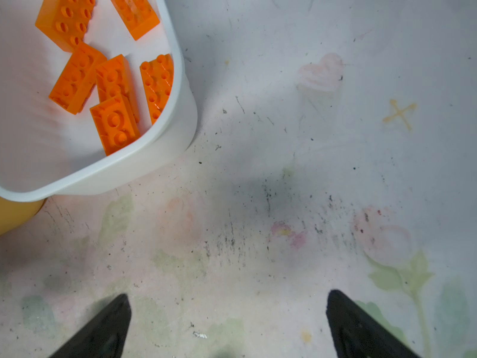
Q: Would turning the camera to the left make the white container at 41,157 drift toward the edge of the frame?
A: No.
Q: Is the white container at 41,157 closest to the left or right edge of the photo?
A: Left.
